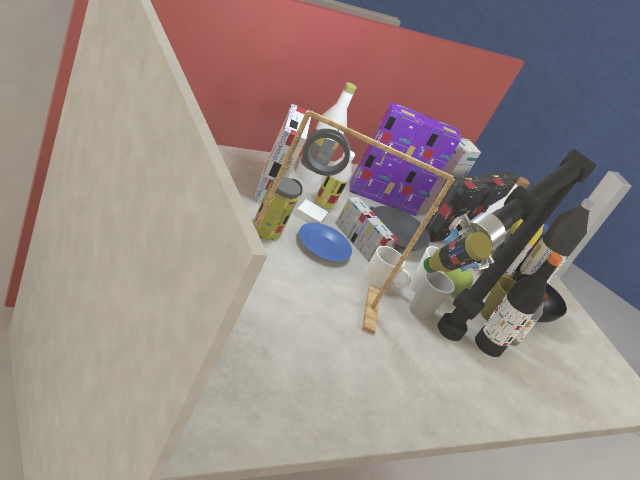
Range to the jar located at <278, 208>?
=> Around 1.75 m
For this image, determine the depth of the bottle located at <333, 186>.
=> Around 1.96 m
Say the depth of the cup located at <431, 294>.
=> Around 1.76 m
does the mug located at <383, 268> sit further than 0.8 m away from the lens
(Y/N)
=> Y
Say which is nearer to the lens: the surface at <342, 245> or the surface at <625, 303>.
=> The surface at <342, 245>
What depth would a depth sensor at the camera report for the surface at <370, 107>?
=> Around 2.34 m
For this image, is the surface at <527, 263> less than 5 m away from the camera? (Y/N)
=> Y
